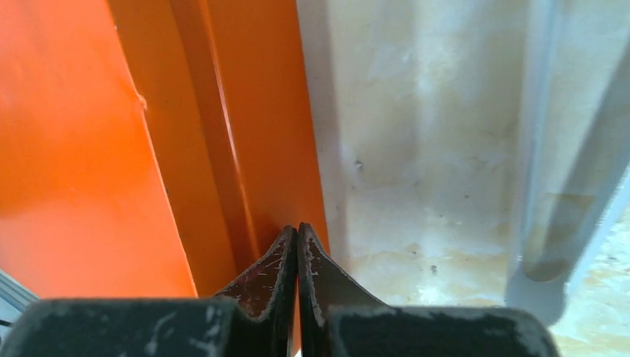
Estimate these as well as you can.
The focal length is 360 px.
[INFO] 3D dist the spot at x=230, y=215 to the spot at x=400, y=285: 9.2 cm
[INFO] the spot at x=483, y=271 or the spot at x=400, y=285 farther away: the spot at x=400, y=285
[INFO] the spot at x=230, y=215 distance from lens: 12.8 cm
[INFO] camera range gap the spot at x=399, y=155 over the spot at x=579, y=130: 3.4 cm
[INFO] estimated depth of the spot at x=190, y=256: 11.8 cm
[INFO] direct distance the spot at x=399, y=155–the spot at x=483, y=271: 5.9 cm
